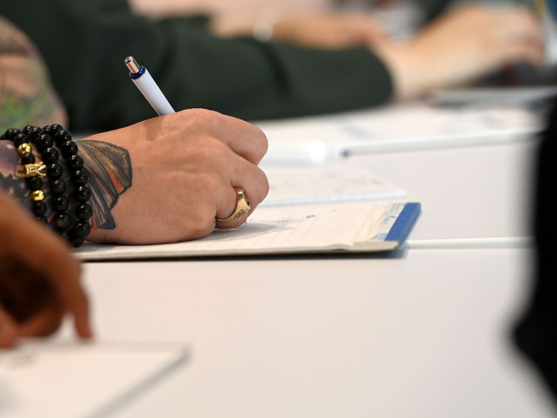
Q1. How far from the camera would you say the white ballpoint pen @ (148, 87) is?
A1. 68.4 cm

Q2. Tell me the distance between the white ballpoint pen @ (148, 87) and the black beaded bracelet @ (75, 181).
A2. 7.3 cm

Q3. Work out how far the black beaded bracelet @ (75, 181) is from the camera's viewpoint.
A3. 66.4 cm

